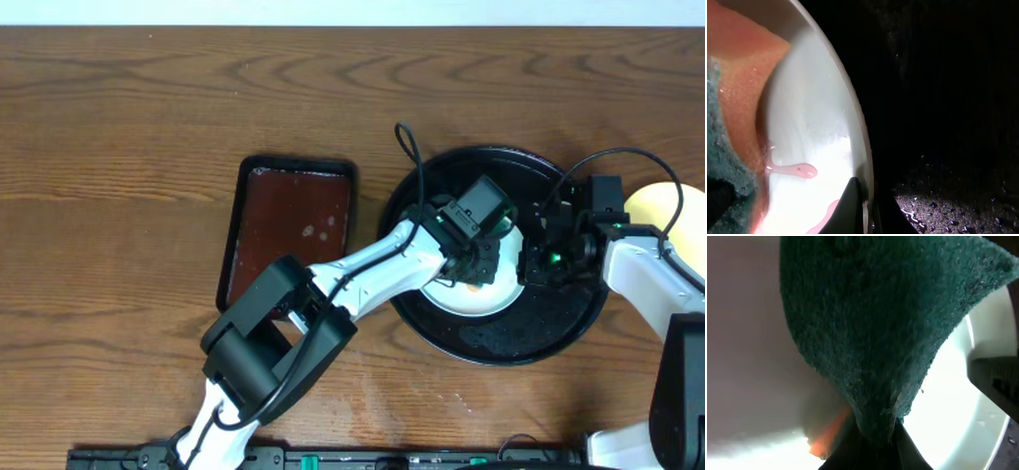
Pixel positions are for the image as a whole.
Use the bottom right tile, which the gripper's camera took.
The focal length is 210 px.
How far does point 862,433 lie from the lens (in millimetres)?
73

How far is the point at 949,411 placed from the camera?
0.419 feet

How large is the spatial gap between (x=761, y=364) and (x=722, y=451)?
42mm

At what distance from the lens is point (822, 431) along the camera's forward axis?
10.5 centimetres

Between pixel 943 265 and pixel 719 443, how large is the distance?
11.2 centimetres

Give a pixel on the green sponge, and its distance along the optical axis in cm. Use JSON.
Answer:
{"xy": [881, 333], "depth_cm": 6.2}

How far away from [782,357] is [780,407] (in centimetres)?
2.4

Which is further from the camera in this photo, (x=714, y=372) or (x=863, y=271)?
(x=714, y=372)

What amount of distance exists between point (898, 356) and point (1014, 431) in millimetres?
137

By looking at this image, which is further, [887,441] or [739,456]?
[739,456]

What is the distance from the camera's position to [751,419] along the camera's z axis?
95 mm

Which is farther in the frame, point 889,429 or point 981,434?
point 981,434

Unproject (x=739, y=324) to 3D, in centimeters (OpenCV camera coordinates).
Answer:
(-4.8, -1.1, 8.5)

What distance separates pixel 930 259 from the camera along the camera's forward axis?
0.058 metres

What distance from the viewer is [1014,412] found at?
9.4 cm

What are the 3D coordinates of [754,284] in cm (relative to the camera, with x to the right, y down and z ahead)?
(-4.1, -2.6, 8.3)

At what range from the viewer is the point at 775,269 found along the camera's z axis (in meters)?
0.083

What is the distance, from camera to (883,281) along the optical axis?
5.8cm
